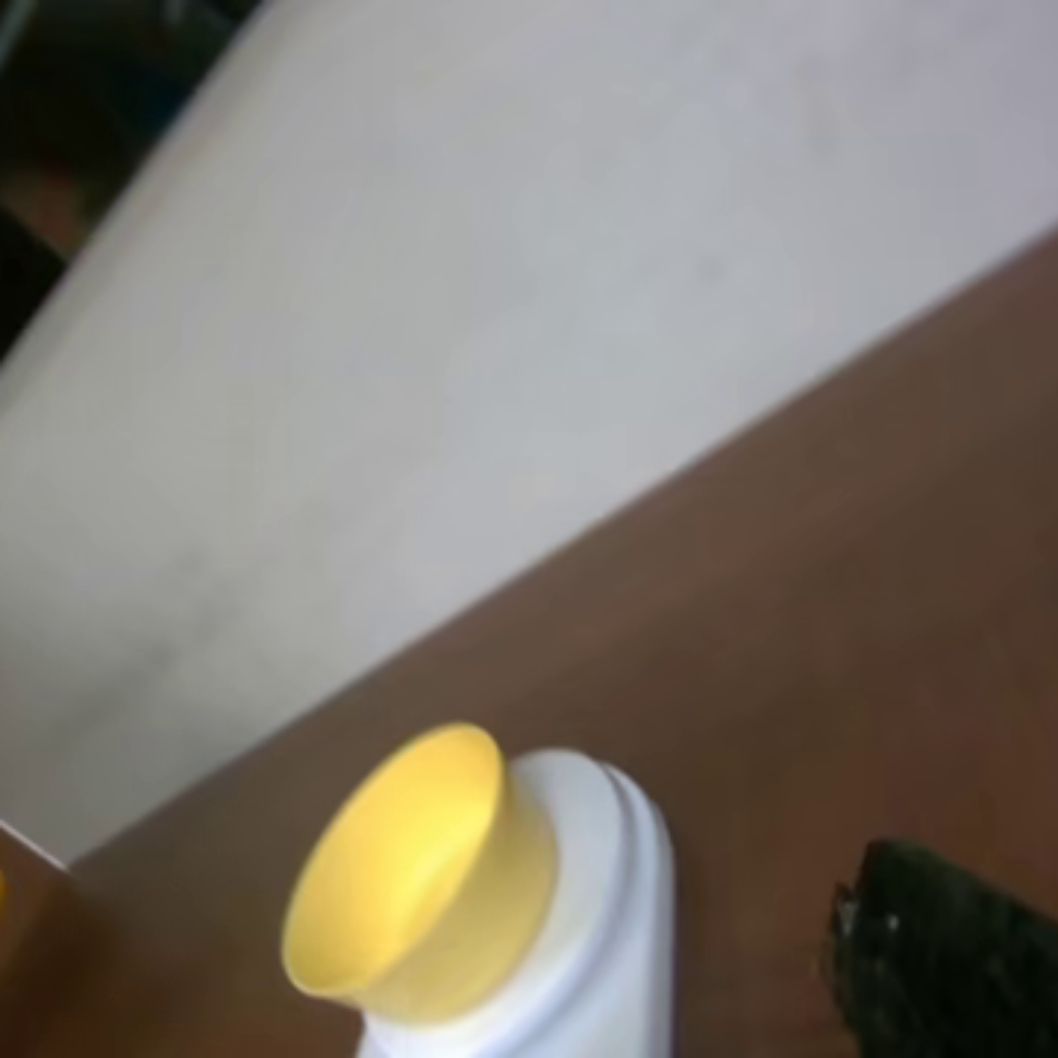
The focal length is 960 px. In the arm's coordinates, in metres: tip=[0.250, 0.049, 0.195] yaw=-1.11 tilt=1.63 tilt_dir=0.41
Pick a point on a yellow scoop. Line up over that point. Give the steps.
Yellow scoop: at (430, 871)
Where the gripper would land: below the image
Error right in the image: about -0.152 m
Error up in the image: about 0.267 m
Image right, in the arm's axes = (cos(yaw), sin(yaw)) = (cos(-1.11), sin(-1.11)) = (0.445, -0.896)
Image up, in the arm's axes = (-sin(yaw), cos(yaw)) = (0.896, 0.445)
Move = error right * image right + error up * image up = -0.152 * (0.445, -0.896) + 0.267 * (0.896, 0.445) = (0.172, 0.255) m
Target = tip + move = (0.250, 0.049) + (0.172, 0.255) = (0.422, 0.304) m
Length of the move = sqrt(0.172^2 + 0.255^2) = 0.308 m
Lined up before the move (within 0.02 m)? 0.308 >= 0.02, so no
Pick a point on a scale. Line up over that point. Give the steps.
Scale: at (580, 1003)
Where the gripper would land: below the image
Error right in the image: about -0.100 m
Error up in the image: about 0.172 m
Image right, in the arm's axes = (cos(yaw), sin(yaw)) = (cos(-1.11), sin(-1.11)) = (0.445, -0.896)
Image up, in the arm's axes = (-sin(yaw), cos(yaw)) = (0.896, 0.445)
Move = error right * image right + error up * image up = -0.100 * (0.445, -0.896) + 0.172 * (0.896, 0.445) = (0.110, 0.166) m
Target = tip + move = (0.250, 0.049) + (0.110, 0.166) = (0.360, 0.215) m
Length of the move = sqrt(0.110^2 + 0.166^2) = 0.199 m
Lined up before the move (within 0.02 m)? 0.199 >= 0.02, so no
